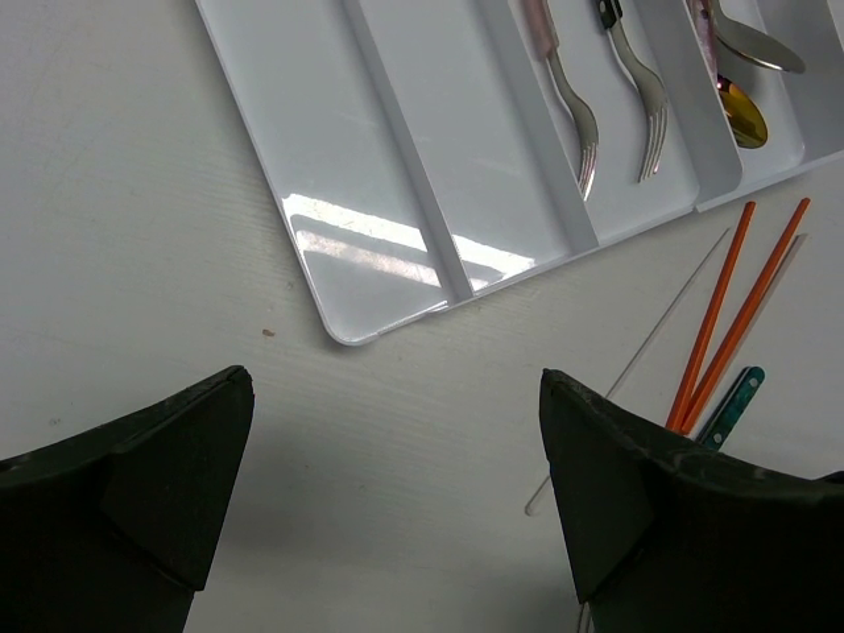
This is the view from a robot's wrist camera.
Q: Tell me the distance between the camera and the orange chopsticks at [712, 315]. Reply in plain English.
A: The orange chopsticks at [712, 315] sit about 342 millimetres away.
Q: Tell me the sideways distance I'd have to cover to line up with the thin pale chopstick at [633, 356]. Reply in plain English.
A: Around 148 millimetres to the right.
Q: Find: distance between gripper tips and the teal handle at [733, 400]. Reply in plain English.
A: roughly 294 millimetres
